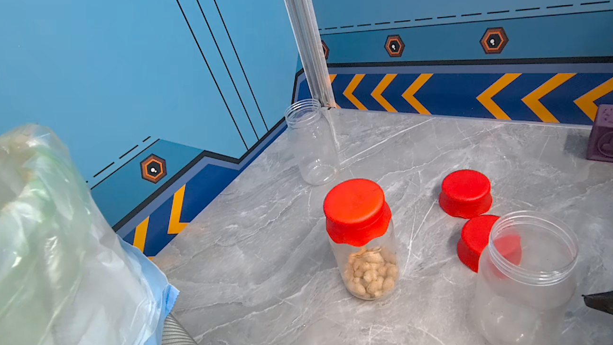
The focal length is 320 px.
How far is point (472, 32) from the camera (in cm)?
59.0
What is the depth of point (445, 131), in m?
0.606
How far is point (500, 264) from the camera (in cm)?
25.8
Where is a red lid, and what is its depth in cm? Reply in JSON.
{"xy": [359, 216], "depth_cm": 31.3}
